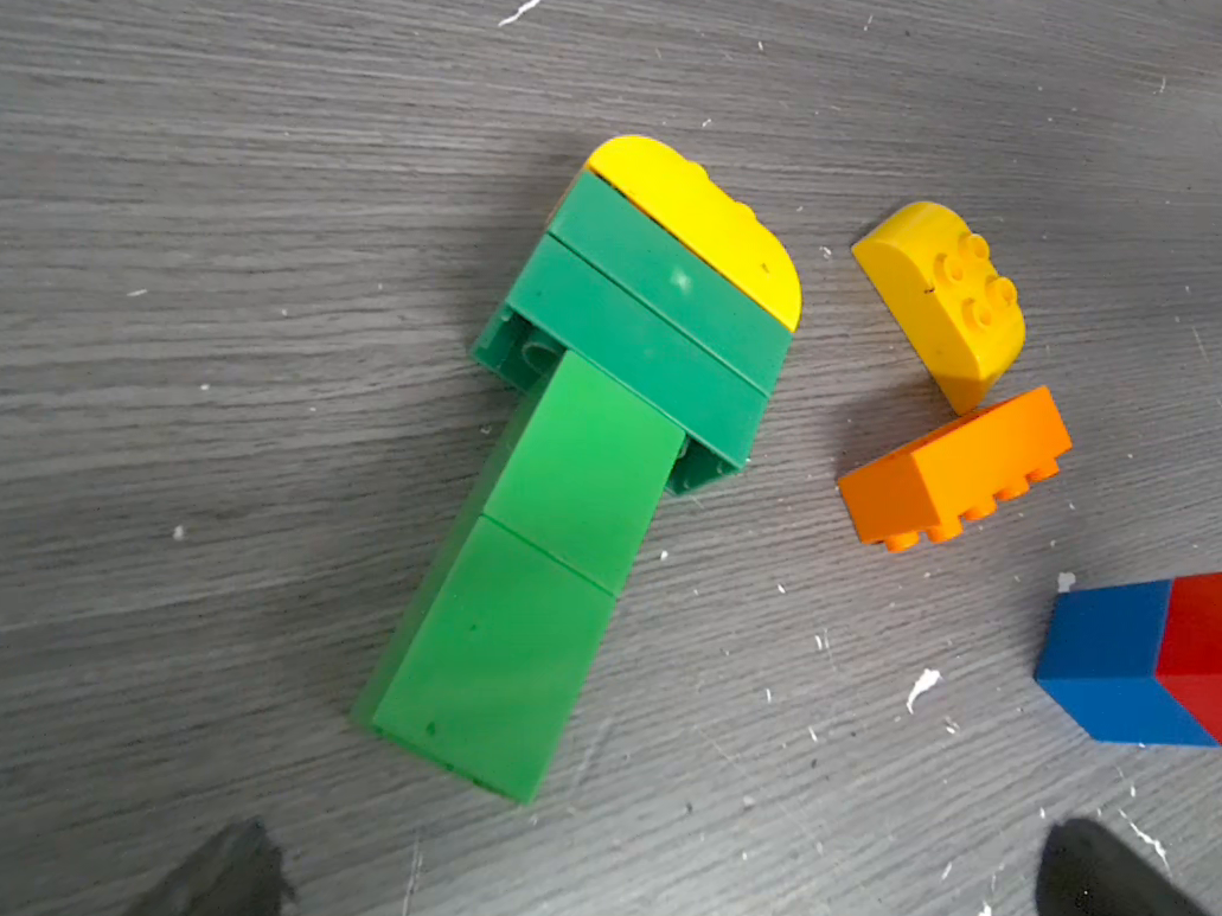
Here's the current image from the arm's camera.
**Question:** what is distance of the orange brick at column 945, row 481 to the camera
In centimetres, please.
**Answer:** 20.5

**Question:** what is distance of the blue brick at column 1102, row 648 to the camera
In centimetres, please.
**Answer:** 23.3

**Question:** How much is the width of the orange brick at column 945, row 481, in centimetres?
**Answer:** 2.4

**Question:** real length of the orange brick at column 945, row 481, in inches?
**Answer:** 2.6

